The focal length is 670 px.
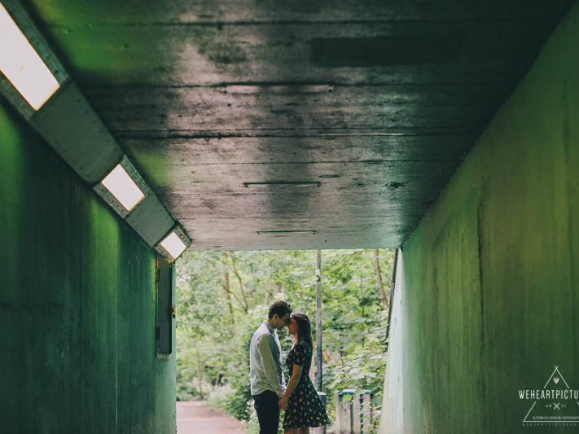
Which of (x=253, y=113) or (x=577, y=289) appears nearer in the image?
(x=577, y=289)

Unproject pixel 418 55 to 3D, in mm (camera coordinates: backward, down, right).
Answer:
(-3764, -900, 718)

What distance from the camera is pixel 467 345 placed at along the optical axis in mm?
5559

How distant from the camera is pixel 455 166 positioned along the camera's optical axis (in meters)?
6.04

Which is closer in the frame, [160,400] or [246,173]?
[246,173]

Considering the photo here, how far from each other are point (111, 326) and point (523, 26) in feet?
14.0

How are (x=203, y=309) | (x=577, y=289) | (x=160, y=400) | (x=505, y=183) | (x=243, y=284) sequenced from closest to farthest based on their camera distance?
(x=577, y=289)
(x=505, y=183)
(x=160, y=400)
(x=203, y=309)
(x=243, y=284)

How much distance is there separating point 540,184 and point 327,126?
1.73 m

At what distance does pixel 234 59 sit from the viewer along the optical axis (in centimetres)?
376

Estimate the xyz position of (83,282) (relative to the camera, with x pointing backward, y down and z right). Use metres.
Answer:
(-5.01, 0.49, -1.53)

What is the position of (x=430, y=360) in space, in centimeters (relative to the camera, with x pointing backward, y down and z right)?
(-756, 161, 158)

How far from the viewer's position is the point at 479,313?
519cm

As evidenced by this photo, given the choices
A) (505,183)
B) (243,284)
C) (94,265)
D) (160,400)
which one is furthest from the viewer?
(243,284)

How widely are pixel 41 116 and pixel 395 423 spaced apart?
8275 mm

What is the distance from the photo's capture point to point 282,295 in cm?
2155

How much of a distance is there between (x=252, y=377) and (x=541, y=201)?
4831 mm

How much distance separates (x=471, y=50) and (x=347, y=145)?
72.2 inches

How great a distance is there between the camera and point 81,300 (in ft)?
16.2

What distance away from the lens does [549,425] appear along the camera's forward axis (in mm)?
3657

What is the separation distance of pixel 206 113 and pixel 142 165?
4.67ft

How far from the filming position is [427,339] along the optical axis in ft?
25.3

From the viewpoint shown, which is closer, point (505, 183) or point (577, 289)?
point (577, 289)

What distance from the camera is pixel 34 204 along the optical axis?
392cm
